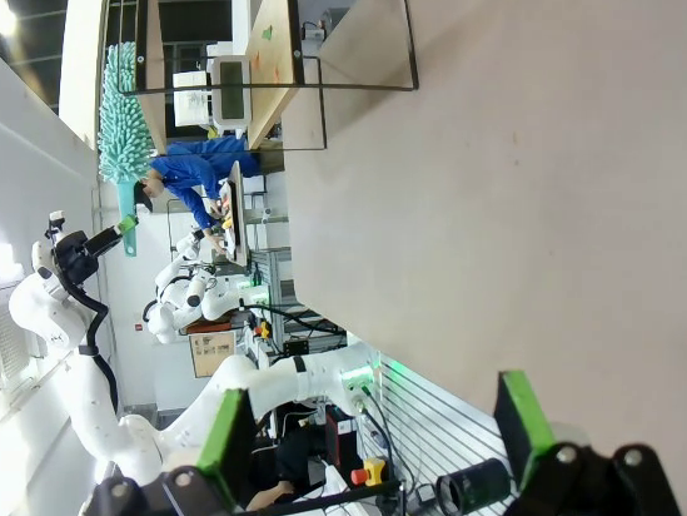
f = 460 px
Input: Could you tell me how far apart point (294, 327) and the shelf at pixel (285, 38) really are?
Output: Best guess: 247 cm.
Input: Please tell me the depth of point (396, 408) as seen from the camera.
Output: Point (396, 408) sits about 90 cm away.
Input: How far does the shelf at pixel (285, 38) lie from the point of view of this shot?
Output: Its depth is about 47 cm.
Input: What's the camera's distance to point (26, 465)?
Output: Depth: 253 cm.
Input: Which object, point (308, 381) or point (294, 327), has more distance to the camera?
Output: Point (294, 327).
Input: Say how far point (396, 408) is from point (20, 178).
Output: About 365 cm apart.
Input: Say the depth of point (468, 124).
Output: I'd estimate 46 cm.
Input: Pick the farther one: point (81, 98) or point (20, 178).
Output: Looks like point (81, 98).
